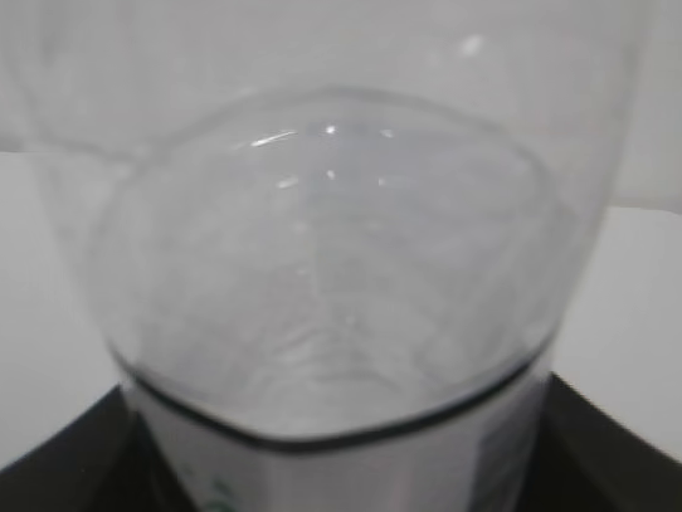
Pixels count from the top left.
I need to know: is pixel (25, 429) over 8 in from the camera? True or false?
True.
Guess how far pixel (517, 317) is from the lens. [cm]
34.8
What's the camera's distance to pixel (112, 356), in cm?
31.6
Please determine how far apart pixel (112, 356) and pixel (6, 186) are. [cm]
20.1
